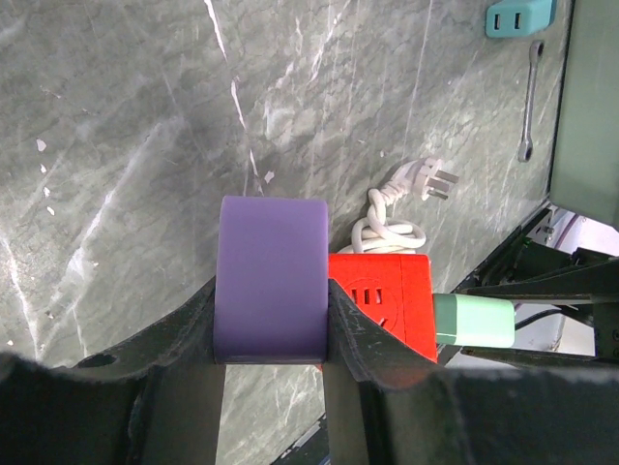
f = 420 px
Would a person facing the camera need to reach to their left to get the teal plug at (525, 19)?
yes
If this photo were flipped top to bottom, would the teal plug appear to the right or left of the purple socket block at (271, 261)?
right
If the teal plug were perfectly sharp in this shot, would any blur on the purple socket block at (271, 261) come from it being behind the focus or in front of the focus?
in front of the focus
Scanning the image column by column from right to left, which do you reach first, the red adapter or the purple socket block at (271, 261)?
the red adapter
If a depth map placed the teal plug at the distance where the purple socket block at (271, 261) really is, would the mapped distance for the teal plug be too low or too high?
too low
